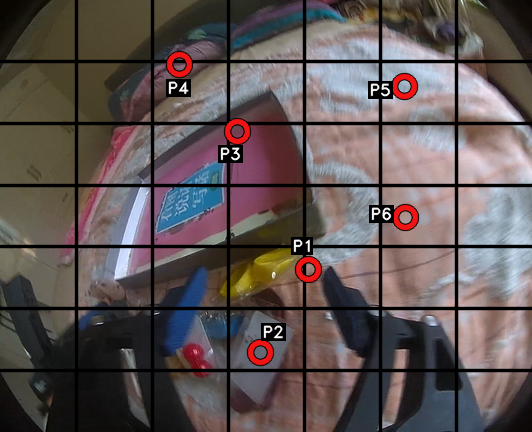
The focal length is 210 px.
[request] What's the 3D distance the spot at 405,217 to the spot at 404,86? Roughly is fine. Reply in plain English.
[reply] I'd say 0.22 m.
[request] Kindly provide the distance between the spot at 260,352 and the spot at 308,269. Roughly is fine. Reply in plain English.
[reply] approx 0.07 m
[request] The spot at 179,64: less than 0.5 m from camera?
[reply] nope
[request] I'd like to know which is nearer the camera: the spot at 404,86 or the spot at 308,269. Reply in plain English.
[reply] The spot at 308,269, I think.
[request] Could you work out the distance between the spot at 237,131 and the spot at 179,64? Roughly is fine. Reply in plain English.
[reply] Straight line: 1.09 m.
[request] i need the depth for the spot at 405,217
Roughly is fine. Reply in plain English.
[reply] 0.13 m or so.
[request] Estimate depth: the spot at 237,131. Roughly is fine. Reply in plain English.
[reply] Maybe 0.30 m.
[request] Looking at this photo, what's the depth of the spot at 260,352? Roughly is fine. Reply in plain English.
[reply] It's 0.12 m away.
